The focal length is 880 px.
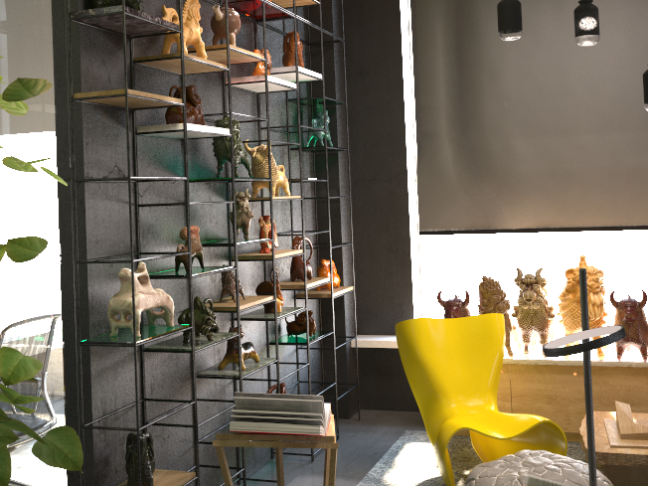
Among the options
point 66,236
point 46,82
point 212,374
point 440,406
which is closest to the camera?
point 46,82

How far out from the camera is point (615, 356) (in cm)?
568

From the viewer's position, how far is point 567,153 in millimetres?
6140

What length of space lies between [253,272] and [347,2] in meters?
2.43

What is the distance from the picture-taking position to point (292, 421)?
388cm

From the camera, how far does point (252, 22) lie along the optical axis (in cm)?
540

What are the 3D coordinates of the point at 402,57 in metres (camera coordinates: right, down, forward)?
(0.58, -1.38, 6.48)

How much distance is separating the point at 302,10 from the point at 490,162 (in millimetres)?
1740

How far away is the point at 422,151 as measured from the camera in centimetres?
648

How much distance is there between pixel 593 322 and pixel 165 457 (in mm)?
2782

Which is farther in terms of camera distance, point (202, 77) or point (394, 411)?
point (394, 411)

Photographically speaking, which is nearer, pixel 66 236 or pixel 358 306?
pixel 66 236

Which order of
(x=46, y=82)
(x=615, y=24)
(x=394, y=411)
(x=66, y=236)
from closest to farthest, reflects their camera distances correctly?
(x=46, y=82) < (x=66, y=236) < (x=615, y=24) < (x=394, y=411)

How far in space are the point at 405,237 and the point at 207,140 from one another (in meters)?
2.23

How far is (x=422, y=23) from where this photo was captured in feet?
21.0

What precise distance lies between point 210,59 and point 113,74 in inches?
37.2

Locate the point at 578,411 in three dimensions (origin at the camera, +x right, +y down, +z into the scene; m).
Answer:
(1.59, 1.05, 5.64)

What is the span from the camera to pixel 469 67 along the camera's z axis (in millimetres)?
6303

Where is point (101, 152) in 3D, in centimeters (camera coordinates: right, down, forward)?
(-97, -40, 381)

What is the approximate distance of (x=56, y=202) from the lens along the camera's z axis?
3.60 m

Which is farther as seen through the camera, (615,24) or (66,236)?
(615,24)

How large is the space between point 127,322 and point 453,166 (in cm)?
335

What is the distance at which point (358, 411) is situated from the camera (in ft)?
21.1
